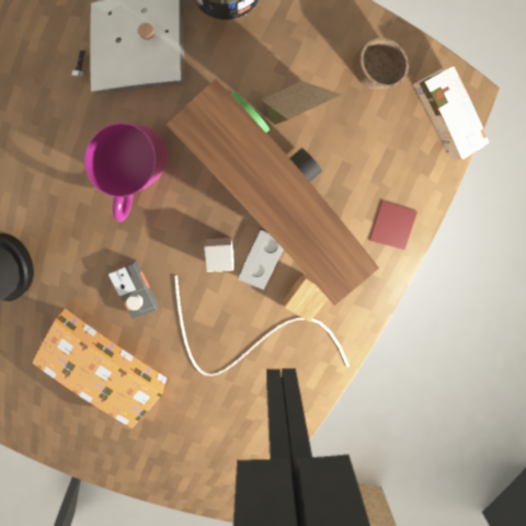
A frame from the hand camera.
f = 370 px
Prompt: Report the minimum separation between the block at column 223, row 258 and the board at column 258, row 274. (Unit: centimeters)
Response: 1.2 centimeters

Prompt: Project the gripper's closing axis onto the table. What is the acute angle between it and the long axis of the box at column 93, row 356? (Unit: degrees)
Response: 41°

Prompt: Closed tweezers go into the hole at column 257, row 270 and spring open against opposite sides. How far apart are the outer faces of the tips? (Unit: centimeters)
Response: 1.7 centimeters

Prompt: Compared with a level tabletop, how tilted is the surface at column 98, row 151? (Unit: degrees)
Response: 89°

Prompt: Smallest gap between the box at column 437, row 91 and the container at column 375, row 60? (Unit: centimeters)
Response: 2.4 centimeters

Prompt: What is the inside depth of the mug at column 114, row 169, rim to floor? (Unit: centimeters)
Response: 6.1 centimeters

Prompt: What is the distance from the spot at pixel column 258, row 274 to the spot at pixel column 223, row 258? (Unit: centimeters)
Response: 5.3 centimeters

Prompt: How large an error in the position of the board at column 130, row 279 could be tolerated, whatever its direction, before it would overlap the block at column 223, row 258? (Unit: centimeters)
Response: 7.9 centimeters

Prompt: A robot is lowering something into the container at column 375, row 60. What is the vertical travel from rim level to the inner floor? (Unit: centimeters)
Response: 3.1 centimeters

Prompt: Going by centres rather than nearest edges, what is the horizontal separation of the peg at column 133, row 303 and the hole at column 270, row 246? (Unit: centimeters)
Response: 17.4 centimeters

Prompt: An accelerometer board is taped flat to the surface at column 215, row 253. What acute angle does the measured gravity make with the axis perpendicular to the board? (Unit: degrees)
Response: 0°

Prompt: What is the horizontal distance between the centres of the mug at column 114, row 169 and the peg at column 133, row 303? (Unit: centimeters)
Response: 16.8 centimeters

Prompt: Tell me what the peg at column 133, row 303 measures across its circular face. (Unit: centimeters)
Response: 1.8 centimeters

